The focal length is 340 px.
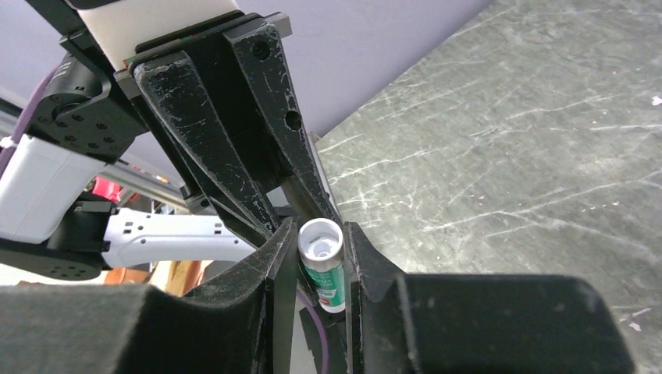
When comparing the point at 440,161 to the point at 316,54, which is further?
the point at 316,54

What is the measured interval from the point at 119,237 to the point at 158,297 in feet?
1.418

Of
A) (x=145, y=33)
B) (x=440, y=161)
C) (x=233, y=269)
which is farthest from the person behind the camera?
(x=440, y=161)

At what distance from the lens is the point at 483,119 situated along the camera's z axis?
515mm

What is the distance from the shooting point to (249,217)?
0.513ft

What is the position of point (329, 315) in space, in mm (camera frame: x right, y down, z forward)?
(-11, 201, 519)

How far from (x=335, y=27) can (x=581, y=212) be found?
46.2 centimetres

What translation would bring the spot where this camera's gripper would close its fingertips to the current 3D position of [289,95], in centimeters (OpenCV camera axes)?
(-1.6, -5.9, 0.3)

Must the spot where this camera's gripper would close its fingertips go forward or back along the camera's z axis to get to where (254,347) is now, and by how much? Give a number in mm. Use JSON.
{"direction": "back", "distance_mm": 82}

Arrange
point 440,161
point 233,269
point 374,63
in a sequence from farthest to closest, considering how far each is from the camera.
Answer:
point 374,63 → point 440,161 → point 233,269

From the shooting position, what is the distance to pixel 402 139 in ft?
1.948

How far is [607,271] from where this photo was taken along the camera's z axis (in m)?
0.355

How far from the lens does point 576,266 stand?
14.65 inches

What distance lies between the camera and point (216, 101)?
0.144 meters

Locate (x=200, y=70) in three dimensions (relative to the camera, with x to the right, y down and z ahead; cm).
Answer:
(-5.6, -4.7, 13.7)

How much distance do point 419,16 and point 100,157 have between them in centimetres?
56.0

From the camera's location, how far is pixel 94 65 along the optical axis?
20.6 centimetres

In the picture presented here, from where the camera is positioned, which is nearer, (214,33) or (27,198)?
(214,33)

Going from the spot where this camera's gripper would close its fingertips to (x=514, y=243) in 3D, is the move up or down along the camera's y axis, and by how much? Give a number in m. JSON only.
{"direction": "down", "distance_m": 0.054}

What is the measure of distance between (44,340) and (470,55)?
65.2 centimetres

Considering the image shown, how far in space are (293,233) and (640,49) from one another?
53.5cm

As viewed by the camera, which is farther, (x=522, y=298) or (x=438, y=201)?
(x=438, y=201)

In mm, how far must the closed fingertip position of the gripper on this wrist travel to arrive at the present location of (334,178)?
504

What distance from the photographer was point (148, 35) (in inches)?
5.22

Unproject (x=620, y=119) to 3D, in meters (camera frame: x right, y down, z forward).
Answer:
(0.344, -0.080, 0.407)

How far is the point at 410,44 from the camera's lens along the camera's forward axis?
2.112 ft
